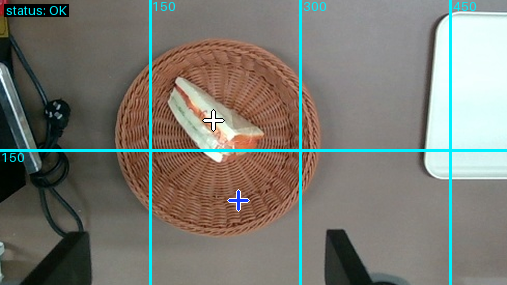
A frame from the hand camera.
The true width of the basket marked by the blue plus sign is 0.292m.
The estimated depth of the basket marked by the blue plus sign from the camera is 0.634m.
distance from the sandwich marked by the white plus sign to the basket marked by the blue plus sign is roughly 0.177m
